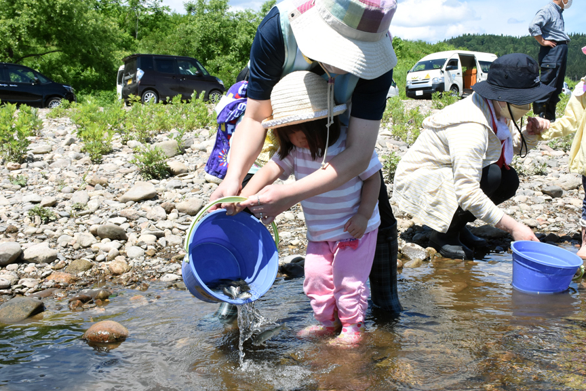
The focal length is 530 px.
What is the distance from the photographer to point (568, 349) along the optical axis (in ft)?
7.56

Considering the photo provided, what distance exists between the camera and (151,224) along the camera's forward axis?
4259 mm

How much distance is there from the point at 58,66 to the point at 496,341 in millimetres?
23220

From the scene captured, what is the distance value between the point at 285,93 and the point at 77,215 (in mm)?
3004

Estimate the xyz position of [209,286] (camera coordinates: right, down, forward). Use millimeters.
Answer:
(-355, 391, 2302)

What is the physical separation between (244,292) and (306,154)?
638 millimetres

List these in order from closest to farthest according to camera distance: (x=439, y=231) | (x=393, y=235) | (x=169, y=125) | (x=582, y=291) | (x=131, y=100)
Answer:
(x=393, y=235)
(x=582, y=291)
(x=439, y=231)
(x=169, y=125)
(x=131, y=100)

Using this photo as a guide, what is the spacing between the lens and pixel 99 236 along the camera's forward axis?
4065 mm

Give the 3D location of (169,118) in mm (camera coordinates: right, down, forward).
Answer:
(-1591, -998, 6970)

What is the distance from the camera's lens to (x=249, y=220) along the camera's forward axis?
2292mm

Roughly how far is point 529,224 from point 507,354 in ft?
8.05

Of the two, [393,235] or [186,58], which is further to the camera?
[186,58]

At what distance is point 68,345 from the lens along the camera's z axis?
99.8 inches

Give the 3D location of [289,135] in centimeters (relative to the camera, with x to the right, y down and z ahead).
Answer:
(-1, -25, 218)

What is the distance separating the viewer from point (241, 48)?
24510 millimetres

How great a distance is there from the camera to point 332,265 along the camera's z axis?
232 centimetres

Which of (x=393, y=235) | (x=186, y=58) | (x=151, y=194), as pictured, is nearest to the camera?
(x=393, y=235)

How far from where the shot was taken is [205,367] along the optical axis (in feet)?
7.56

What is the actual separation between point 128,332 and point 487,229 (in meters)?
3.02

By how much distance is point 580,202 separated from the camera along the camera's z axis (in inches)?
192

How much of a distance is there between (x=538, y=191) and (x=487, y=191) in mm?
1809

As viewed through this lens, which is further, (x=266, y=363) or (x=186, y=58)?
(x=186, y=58)

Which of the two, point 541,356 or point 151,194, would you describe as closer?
point 541,356
